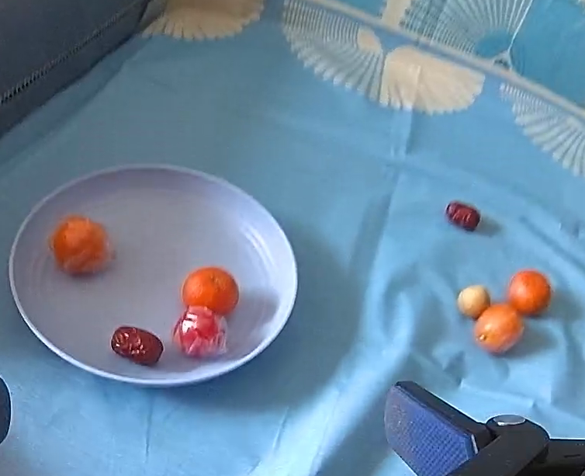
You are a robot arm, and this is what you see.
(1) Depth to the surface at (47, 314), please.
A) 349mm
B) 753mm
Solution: A
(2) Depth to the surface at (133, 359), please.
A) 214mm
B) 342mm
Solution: B
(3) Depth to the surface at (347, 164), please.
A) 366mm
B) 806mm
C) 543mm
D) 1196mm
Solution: C
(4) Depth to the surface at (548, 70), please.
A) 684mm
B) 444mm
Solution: A
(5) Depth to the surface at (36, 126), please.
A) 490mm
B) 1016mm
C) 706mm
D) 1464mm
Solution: A
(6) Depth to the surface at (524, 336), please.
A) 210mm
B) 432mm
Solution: B
